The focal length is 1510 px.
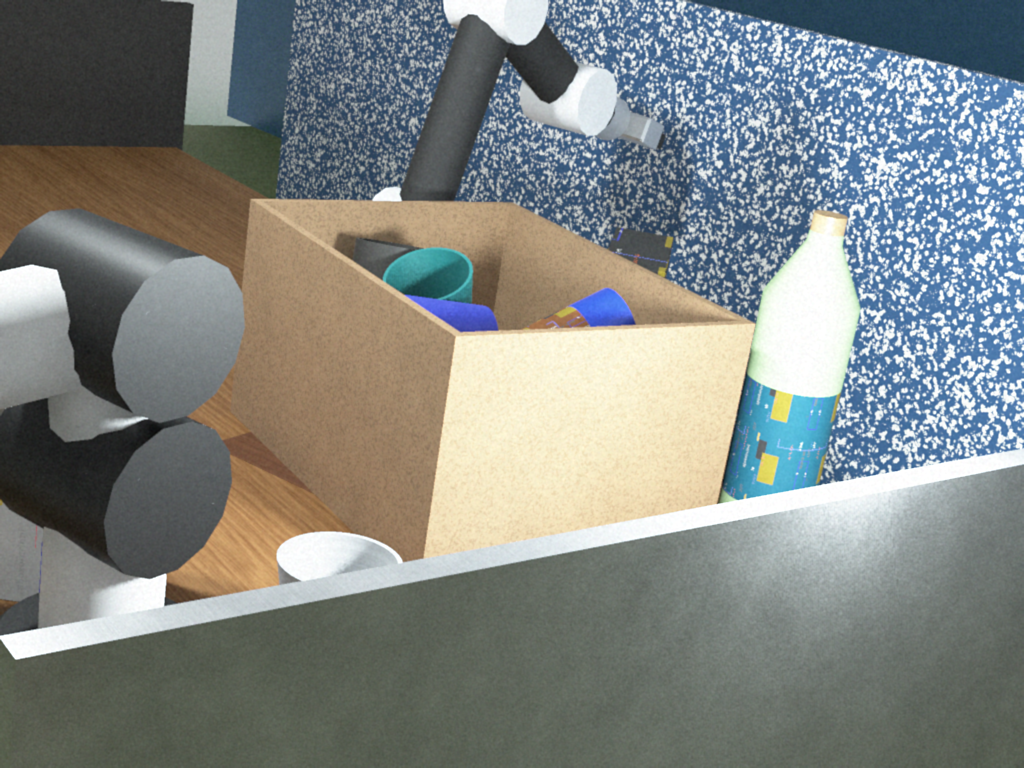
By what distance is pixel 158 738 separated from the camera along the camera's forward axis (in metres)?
0.689

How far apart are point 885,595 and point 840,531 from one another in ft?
0.285

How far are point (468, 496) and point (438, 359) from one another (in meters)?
0.117

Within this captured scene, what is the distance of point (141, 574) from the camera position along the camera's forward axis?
95.0cm

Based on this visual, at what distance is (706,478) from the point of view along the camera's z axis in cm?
133.6

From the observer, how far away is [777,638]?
3.133 feet

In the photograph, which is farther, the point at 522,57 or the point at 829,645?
the point at 522,57

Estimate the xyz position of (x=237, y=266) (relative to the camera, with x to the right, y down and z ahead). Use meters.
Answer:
(-0.366, -0.157, 2.009)

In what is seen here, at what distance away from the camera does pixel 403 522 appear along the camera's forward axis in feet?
4.012

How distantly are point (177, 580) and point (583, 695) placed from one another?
0.435 m

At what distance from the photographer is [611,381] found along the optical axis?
123.6cm

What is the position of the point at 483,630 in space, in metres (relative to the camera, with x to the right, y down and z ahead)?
(-0.015, 0.129, 0.792)

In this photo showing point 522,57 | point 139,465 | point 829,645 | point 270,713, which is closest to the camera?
point 270,713

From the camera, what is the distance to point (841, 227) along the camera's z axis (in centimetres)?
132.6

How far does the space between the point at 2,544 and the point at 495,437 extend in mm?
377

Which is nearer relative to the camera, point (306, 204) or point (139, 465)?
point (139, 465)

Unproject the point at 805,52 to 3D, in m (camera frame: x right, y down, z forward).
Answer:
(0.346, -0.391, 1.777)

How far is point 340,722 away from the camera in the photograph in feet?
2.474

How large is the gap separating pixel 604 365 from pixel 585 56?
3.184ft

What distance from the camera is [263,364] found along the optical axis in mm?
1443

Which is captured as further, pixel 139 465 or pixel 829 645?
pixel 829 645

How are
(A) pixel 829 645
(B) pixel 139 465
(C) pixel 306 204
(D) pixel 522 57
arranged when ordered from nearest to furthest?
(B) pixel 139 465
(A) pixel 829 645
(C) pixel 306 204
(D) pixel 522 57

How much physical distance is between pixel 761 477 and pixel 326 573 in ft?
1.473
